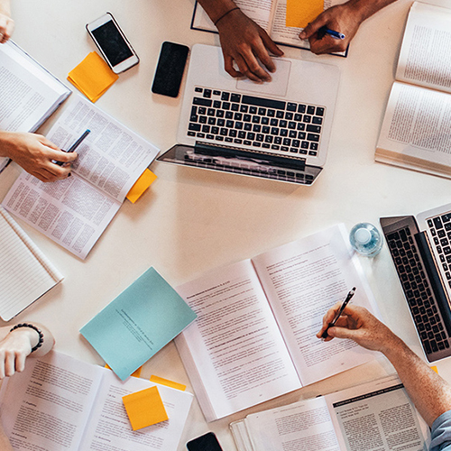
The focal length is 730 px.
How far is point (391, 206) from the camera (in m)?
1.542
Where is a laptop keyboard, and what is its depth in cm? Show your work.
Location: (255, 123)
Edges: (192, 112), (320, 133)
Apparent size = sqrt((320 - 192)^2 + (133 - 112)^2) = 130 px
Real size: about 27.2 cm
Distance from the camera = focal length * real size / apparent size = 730 * 27.2 / 130 = 152.7 cm
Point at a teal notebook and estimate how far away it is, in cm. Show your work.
Location: (138, 323)
Edges: (100, 355), (175, 291)
Apparent size = sqrt((175 - 100)^2 + (355 - 291)^2) = 99 px
Real size: about 20.9 cm
Distance from the camera = focal length * real size / apparent size = 730 * 20.9 / 99 = 154.1 cm
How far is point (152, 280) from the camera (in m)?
1.549
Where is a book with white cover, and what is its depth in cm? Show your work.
Location: (271, 322)
Edges: (193, 385), (354, 255)
Apparent size = sqrt((354 - 193)^2 + (385 - 255)^2) = 207 px
Real size: about 43.9 cm
Distance from the camera = focal length * real size / apparent size = 730 * 43.9 / 207 = 154.8 cm
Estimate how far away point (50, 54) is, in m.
1.559
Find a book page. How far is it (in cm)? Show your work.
Location: (312, 297)
Edges: (307, 237), (325, 376)
Apparent size = sqrt((325 - 307)^2 + (376 - 237)^2) = 140 px
Real size: about 29.7 cm
Distance from the camera = focal length * real size / apparent size = 730 * 29.7 / 140 = 154.9 cm
